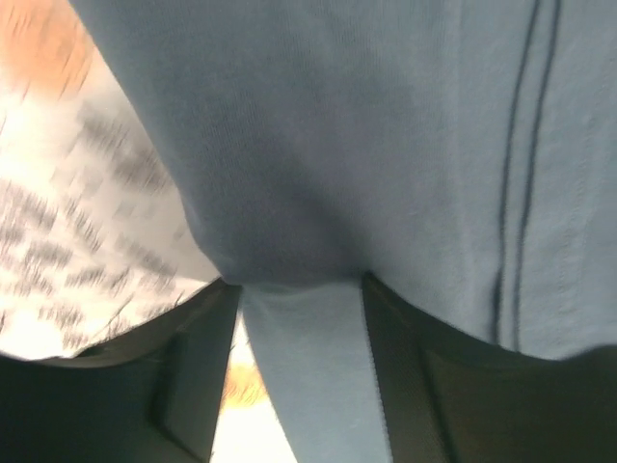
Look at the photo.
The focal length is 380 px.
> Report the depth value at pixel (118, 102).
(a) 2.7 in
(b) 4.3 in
(b)
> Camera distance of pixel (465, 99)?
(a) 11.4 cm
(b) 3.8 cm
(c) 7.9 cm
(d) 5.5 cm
(a)
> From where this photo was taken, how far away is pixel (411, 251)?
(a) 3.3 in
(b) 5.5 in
(b)
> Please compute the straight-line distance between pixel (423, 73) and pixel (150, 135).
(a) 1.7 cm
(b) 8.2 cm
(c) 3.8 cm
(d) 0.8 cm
(b)
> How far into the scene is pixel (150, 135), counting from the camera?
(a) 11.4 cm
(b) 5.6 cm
(a)
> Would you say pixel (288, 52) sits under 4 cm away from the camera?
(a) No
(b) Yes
(a)
